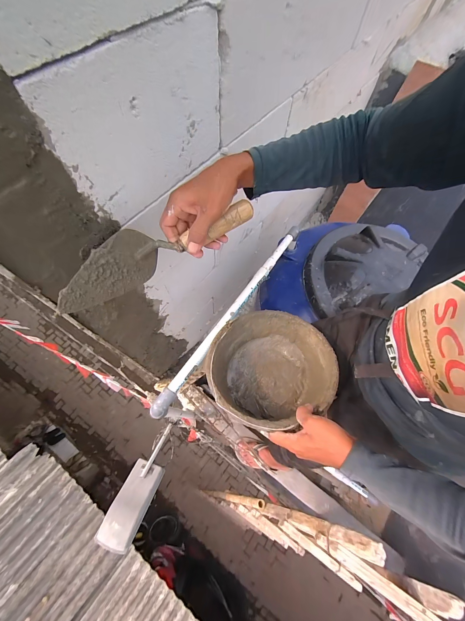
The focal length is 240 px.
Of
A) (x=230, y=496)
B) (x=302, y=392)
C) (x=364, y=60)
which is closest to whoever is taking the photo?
(x=302, y=392)

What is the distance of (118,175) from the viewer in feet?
1.156

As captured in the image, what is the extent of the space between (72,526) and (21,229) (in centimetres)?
215.0

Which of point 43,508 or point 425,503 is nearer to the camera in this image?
point 425,503

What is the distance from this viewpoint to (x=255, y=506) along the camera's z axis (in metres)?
1.610

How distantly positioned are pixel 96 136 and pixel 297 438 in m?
0.494

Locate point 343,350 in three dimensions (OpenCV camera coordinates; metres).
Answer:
(0.249, 0.089, 0.547)

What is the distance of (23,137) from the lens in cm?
24.4

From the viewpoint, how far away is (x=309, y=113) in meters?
0.701

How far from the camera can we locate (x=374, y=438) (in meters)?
0.504

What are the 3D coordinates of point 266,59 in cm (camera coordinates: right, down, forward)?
(6.1, -45.6, 44.5)

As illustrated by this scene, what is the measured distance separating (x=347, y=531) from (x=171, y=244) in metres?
1.094

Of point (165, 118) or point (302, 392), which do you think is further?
point (302, 392)

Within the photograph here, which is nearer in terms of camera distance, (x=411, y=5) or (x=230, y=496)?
(x=411, y=5)

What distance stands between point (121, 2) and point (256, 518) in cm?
220.9

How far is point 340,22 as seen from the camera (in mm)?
553

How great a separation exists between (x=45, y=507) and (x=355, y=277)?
230.8 centimetres

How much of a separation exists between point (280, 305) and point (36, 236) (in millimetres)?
631

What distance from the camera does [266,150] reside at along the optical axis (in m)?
0.346

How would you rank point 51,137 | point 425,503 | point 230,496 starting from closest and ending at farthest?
point 51,137 → point 425,503 → point 230,496

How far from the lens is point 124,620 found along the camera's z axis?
4.677ft

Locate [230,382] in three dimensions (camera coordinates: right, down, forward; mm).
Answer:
(-4, 166, 567)

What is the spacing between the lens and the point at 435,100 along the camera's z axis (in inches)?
10.11
